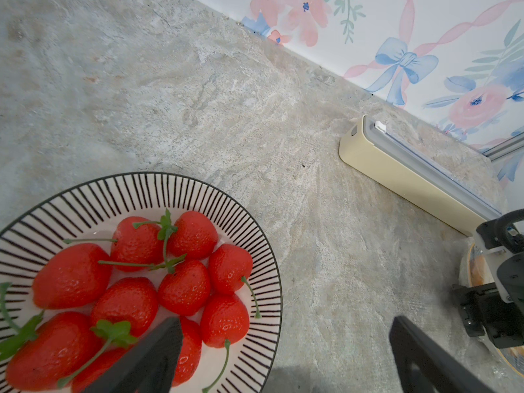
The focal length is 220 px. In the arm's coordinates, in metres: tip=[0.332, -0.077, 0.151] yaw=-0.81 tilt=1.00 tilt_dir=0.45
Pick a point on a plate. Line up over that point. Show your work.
Plate: at (83, 213)
Spot straight below the gripper: (233, 321)
Error right in the picture ~ -0.120 m
Error up in the picture ~ 0.070 m
Picture right, in the arm's axes = (cos(yaw), sin(yaw)) = (cos(-0.81), sin(-0.81)) = (0.689, -0.724)
Picture up, in the arm's axes = (-sin(yaw), cos(yaw)) = (0.724, 0.689)
Move = error right * picture right + error up * picture up = -0.120 * (0.689, -0.724) + 0.070 * (0.724, 0.689) = (-0.032, 0.135) m
Target = tip + move = (0.332, -0.077) + (-0.032, 0.135) = (0.300, 0.058) m
Distance to move = sqrt((-0.032)**2 + 0.135**2) = 0.139 m
Lined up before moving (within 0.02 m)? 0.139 >= 0.02, so no
